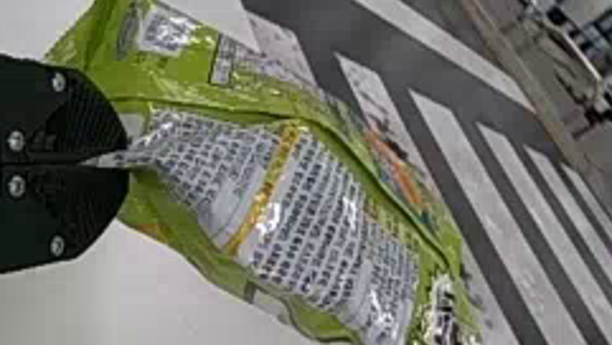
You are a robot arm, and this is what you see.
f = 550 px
**What depth would a depth sensor at the camera report for the spot at pixel (417, 24) in metres? Format: JSON**
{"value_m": 4.81}

**For this image, determine the depth of the spot at pixel (267, 21). I need it in metres. Format: JSON**
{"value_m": 2.67}

**Along the optical axis, what's the offset from the spot at pixel (313, 69) to the spot at pixel (514, 244) in metres? Format: JSON**
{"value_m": 0.53}

**Between the spot at pixel (552, 140) and the spot at pixel (67, 1), which is at greater depth? Format: JSON**
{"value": "spot at pixel (552, 140)"}

**What is the distance between the camera and the spot at pixel (372, 123) in metres? Format: JSON**
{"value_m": 2.83}

